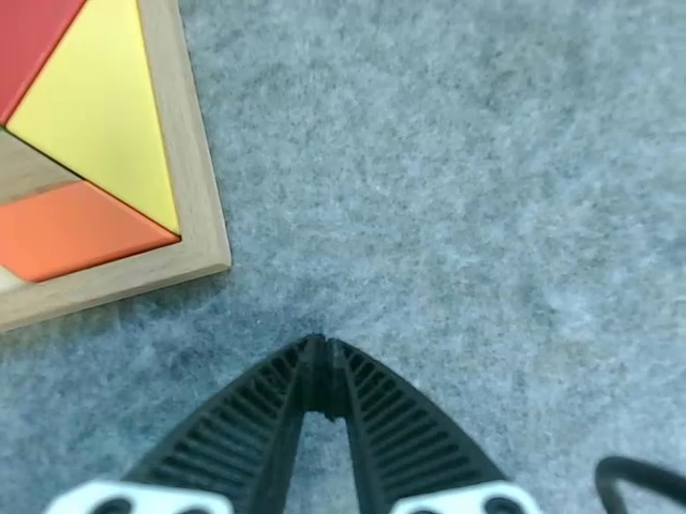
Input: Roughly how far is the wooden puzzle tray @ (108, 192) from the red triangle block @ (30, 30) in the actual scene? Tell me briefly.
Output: Around 6.3cm.
